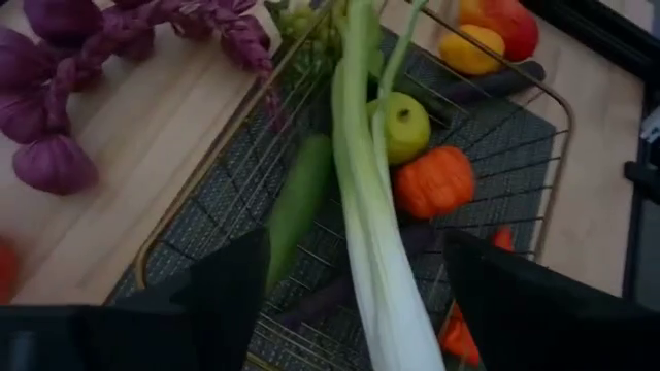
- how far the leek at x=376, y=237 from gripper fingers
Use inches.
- Around 5.3 in.
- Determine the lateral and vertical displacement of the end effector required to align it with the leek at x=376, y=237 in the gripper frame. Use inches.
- 0.8 in to the right, 2.4 in down.
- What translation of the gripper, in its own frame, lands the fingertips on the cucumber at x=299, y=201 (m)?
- 0.038 m to the left, 0.049 m down, 0.160 m forward.
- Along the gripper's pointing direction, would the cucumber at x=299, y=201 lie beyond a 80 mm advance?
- Yep.
